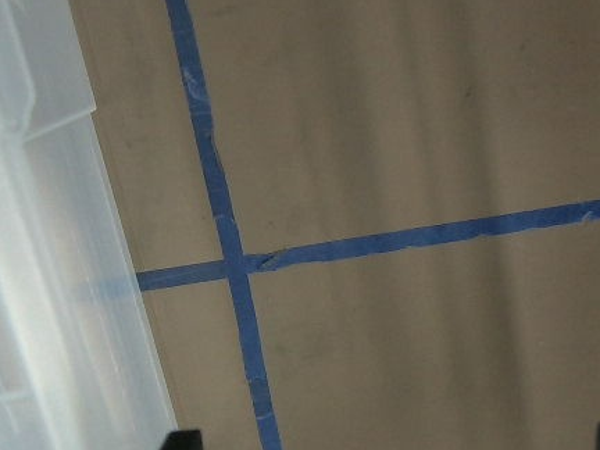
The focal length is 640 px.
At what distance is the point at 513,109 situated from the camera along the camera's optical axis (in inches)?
11.62

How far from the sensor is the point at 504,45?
0.287 m

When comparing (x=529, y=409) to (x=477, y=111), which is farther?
(x=529, y=409)

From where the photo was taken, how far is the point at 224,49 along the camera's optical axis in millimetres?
294

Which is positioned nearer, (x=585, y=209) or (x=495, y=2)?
(x=495, y=2)

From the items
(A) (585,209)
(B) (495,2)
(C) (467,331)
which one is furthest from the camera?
(C) (467,331)

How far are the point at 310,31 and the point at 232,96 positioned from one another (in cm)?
4.7

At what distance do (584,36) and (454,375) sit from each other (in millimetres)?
181

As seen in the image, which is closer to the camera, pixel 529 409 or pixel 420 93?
pixel 420 93

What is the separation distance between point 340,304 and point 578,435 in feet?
0.496

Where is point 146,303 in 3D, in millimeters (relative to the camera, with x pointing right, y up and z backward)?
(-76, -39, -330)

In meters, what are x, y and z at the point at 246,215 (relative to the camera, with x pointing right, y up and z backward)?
(-0.026, 0.004, -0.316)

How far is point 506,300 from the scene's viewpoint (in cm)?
32.2

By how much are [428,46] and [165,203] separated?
0.145m

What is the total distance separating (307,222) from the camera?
1.035 ft

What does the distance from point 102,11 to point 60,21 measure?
0.019 meters

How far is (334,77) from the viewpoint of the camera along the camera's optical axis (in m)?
0.295

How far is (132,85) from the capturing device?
301mm

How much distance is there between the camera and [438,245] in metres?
0.316

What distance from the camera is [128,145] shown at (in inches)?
12.14

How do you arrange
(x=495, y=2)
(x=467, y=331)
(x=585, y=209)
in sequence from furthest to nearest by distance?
(x=467, y=331), (x=585, y=209), (x=495, y=2)

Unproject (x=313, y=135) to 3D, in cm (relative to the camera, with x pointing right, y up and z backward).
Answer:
(0.6, 4.2, -30.3)
